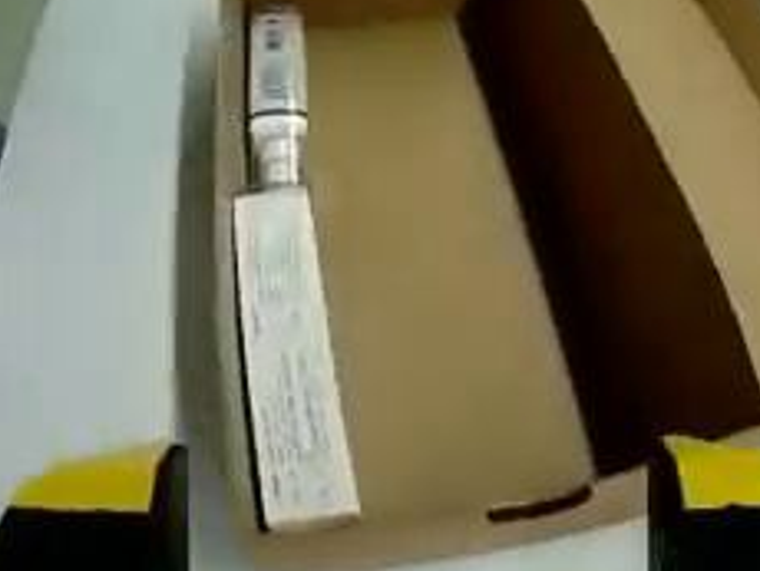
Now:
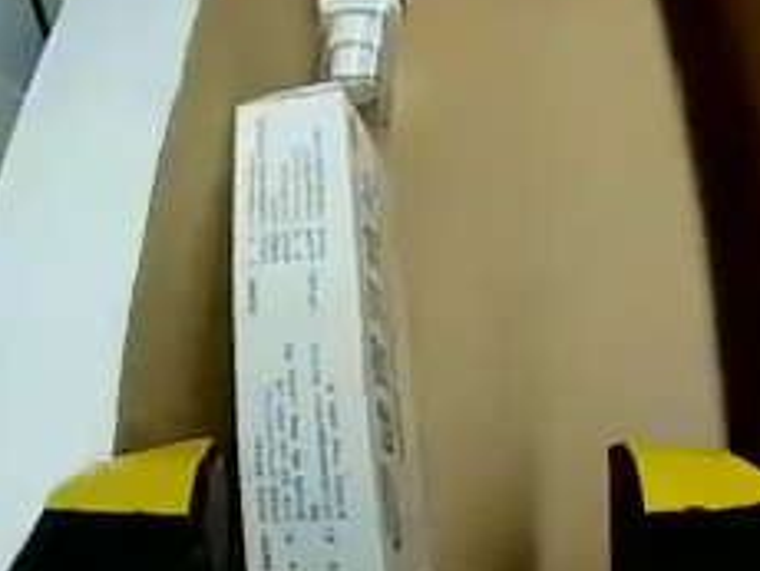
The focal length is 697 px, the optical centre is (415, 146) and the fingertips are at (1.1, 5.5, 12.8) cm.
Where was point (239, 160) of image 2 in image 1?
[239, 240]
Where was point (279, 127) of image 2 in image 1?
[263, 215]
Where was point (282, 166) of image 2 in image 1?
[276, 244]
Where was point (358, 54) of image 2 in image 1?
[284, 168]
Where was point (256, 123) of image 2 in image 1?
[247, 212]
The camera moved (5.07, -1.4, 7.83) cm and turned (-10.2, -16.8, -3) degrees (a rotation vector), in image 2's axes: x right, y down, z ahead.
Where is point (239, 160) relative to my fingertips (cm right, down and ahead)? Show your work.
In image 1: (239, 240)
Lens distortion: small
Without the rotation = (239, 240) rotated by (10.2, 16.8, 3) degrees = (447, 110)
Parallax in x = 447 − 239 = 208 px
Pixels from centre = 447 − 415 = 32 px
Depth = (focal length × move right − pixels from centre × move ahead) ÷ parallax = (697 × 5.07 − 32 × 7.83) ÷ 208 = (3533.79 − 250.56) ÷ 208 = 3283.23 ÷ 208 = 15.8 cm
Right of the camera = (x − centre x) × depth ÷ focal length = (239 − 415) × 15.8 ÷ 697 = -4.0 cm
Down from the camera = (y − centre y) × depth ÷ focal length = (160 − 146) × 15.8 ÷ 697 = 0.3 cm
Offset = (right, down, depth) − fingertips = (-4.0, 0.3, 15.8) − (1.1, 5.5, 12.8) = (-5.1, -5.2, 3.0) cm
Between the fingers? no
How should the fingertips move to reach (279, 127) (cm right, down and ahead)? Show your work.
In image 1: (263, 215)
Lens distortion: small
Without the rotation = (263, 215) rotated by (10.2, 16.8, 3) degrees = (470, 87)
Parallax in x = 470 − 279 = 191 px
Pixels from centre = 470 − 415 = 55 px
Depth = (focal length × move right − pixels from centre × move ahead) ÷ parallax = (697 × 5.07 − 55 × 7.83) ÷ 191 = (3533.79 − 430.65) ÷ 191 = 3103.14 ÷ 191 = 16.2 cm
Right of the camera = (x − centre x) × depth ÷ focal length = (279 − 415) × 16.2 ÷ 697 = -3.2 cm
Down from the camera = (y − centre y) × depth ÷ focal length = (127 − 146) × 16.2 ÷ 697 = -0.4 cm
Offset = (right, down, depth) − fingertips = (-3.2, -0.4, 16.2) − (1.1, 5.5, 12.8) = (-4.3, -5.9, 3.4) cm
Between the fingers? no
